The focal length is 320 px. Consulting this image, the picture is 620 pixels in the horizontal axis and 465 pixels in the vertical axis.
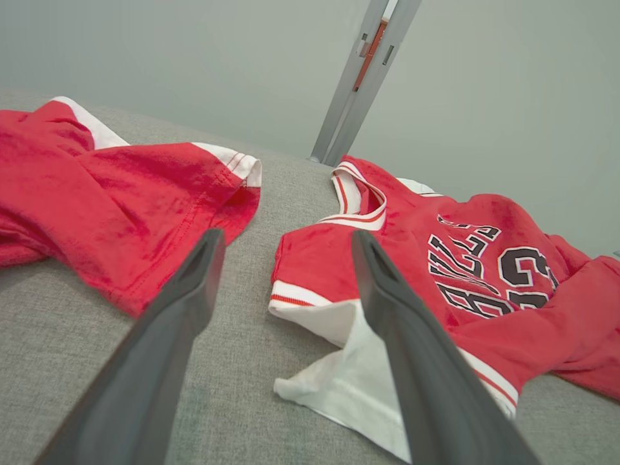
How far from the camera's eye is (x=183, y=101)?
0.616 m

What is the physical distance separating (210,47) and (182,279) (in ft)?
2.032

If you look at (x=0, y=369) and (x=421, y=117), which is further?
(x=421, y=117)

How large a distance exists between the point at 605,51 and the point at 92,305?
0.929m

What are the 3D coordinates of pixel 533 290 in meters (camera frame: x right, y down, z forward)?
(0.197, 0.051, 0.295)

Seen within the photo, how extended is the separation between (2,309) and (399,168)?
742mm

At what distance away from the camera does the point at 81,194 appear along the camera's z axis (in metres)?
0.163

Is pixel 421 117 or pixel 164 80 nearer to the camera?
pixel 164 80

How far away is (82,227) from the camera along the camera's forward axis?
153mm

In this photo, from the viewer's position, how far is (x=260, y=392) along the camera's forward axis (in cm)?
16.1

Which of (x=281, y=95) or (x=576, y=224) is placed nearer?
(x=281, y=95)

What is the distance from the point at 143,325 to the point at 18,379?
0.387 feet

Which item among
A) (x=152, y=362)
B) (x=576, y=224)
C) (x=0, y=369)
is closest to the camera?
(x=152, y=362)

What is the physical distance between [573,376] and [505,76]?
0.611 m

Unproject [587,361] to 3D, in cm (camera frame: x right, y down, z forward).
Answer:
(20.2, 9.4, 24.3)

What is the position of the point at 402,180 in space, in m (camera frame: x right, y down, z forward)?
(0.122, -0.069, 0.430)

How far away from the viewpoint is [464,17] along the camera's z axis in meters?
0.570

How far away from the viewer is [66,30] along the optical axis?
0.509 m

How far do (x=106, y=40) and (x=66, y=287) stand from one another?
23.16 inches

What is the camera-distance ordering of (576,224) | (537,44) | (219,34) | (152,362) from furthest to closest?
(576,224)
(537,44)
(219,34)
(152,362)

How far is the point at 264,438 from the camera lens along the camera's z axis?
14.8 centimetres

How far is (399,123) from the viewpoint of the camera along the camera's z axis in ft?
2.258

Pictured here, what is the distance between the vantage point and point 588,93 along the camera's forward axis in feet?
2.235
